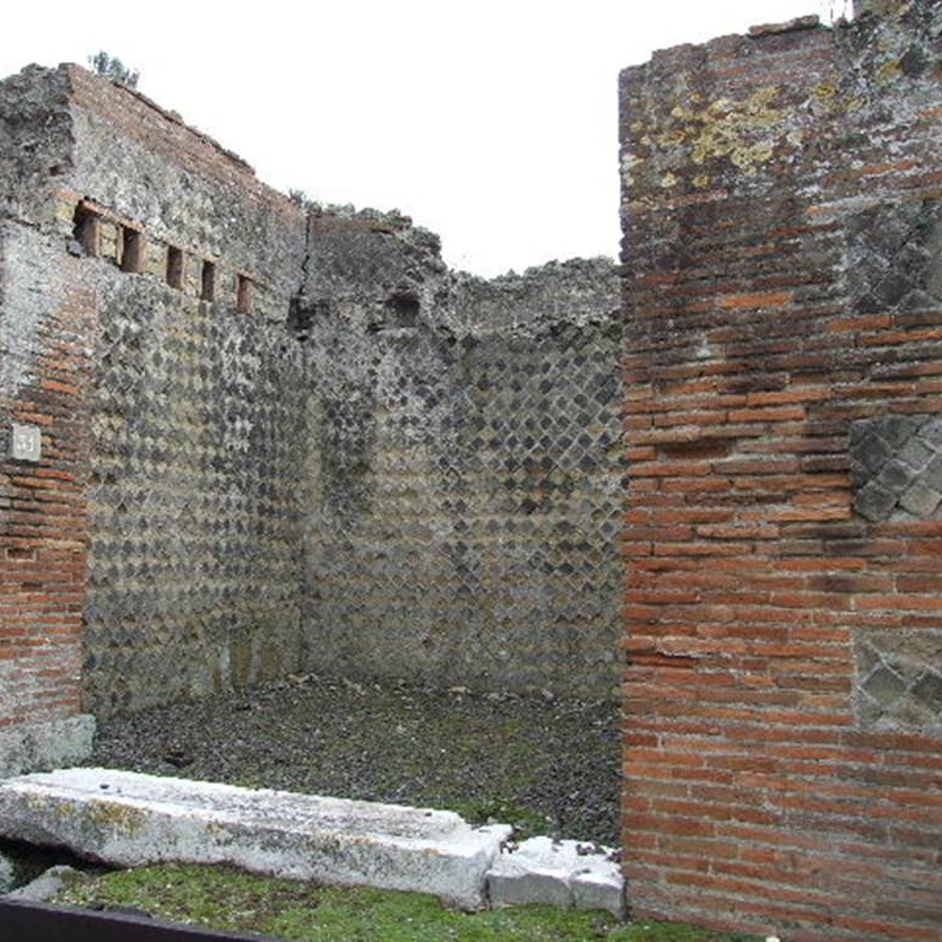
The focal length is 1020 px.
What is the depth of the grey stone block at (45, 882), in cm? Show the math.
Opposite edges: (6, 896), (84, 873)
Actual size ≈ 38.7 cm
Size in pixels = √((84 − 6)² + (896 − 873)²) = 81 px
Depth = focal length × actual size / size in pixels = 1020 × 38.7 / 81 = 487.3 cm
